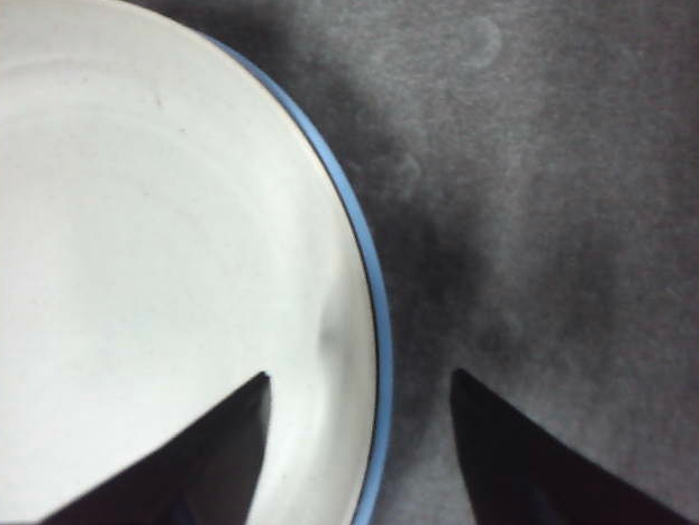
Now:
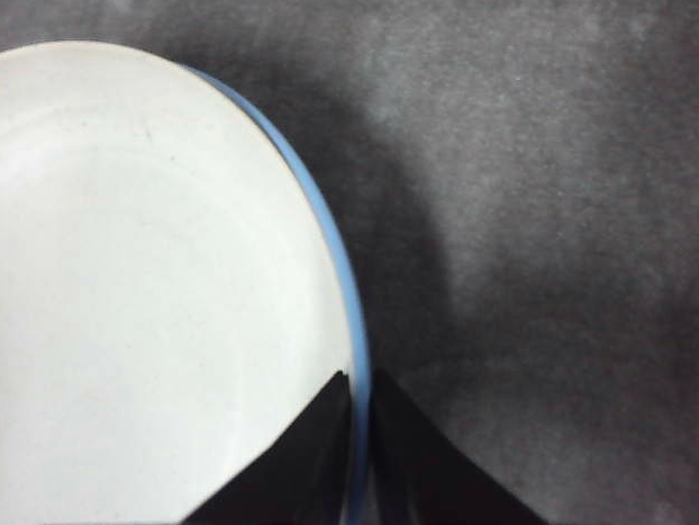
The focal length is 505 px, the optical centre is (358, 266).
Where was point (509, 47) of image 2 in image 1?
out of view
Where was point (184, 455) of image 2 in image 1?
out of view
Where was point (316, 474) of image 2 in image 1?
on the gripper
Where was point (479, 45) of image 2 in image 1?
out of view
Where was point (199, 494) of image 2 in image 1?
out of view
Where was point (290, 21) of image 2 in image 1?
out of view
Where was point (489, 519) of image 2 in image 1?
on the gripper
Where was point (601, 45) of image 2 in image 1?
out of view
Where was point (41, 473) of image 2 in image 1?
out of view
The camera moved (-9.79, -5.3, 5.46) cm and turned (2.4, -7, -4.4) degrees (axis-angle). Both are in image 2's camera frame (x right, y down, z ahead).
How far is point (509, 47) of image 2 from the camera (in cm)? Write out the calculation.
In image 1: out of view, so can't triangulate
Estimated depth ≈ 13.9 cm
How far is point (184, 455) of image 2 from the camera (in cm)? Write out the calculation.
In image 1: out of view, so can't triangulate
Estimated depth ≈ 15.0 cm
